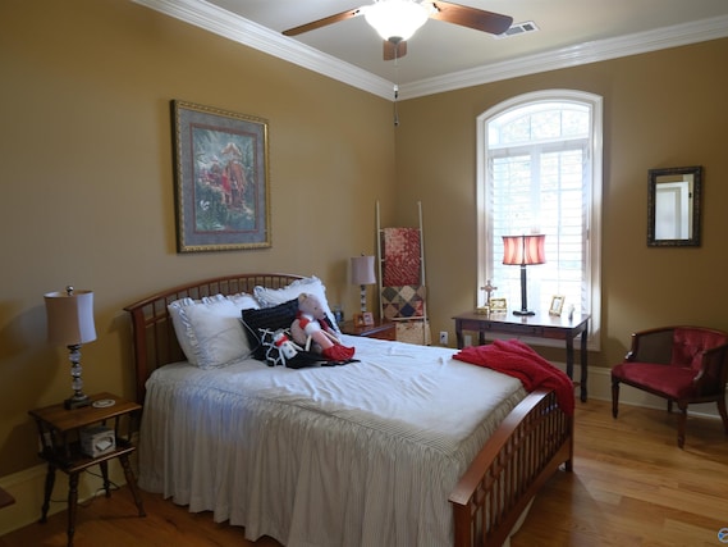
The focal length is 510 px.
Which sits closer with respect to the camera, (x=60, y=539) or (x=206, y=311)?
(x=60, y=539)

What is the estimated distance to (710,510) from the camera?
268 centimetres

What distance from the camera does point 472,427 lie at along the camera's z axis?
2.14 m

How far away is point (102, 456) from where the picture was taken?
2.54 metres

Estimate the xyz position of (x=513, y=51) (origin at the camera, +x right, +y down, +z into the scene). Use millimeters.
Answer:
(1275, -1885, 4340)

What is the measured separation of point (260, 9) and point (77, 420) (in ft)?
9.01

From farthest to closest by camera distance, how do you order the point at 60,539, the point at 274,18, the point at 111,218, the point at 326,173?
the point at 326,173, the point at 274,18, the point at 111,218, the point at 60,539

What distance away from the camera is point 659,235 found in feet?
13.3

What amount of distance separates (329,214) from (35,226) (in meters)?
2.41

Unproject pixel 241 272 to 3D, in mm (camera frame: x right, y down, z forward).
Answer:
(-913, -9, 3774)

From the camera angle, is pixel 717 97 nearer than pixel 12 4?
No

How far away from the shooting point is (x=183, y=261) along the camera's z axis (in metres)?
3.37

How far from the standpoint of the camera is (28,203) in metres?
2.62

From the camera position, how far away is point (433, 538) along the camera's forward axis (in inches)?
74.6

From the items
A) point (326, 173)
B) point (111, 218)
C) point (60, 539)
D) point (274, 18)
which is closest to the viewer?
point (60, 539)

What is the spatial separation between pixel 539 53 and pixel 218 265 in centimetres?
323

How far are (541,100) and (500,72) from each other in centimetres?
46

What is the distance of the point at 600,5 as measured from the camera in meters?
3.47

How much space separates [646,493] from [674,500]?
135mm

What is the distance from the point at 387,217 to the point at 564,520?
3412 mm

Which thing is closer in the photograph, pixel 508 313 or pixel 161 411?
pixel 161 411

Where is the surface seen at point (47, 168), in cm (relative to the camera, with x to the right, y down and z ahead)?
(-168, -56, 269)

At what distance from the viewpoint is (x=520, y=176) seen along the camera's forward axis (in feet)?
15.6
